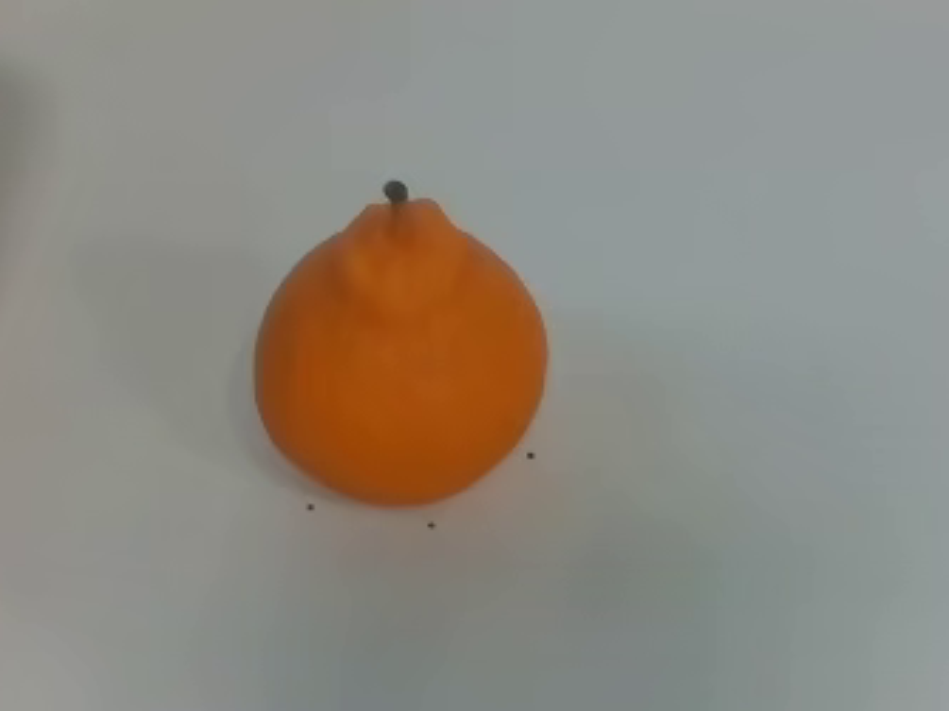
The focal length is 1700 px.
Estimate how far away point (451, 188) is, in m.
0.587
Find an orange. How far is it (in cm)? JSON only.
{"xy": [403, 355], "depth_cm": 45.0}
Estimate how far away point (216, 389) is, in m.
0.528
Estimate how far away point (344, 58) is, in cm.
64.3
